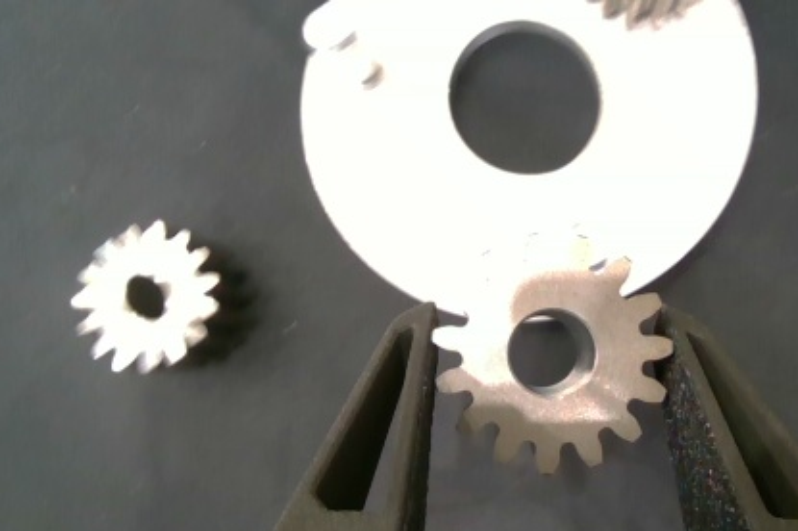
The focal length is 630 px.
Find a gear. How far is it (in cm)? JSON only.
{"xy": [143, 297], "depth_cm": 18.3}
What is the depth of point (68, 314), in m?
0.206
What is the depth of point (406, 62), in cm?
19.4
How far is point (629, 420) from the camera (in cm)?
10.7
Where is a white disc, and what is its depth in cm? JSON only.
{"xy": [422, 202], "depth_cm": 19.4}
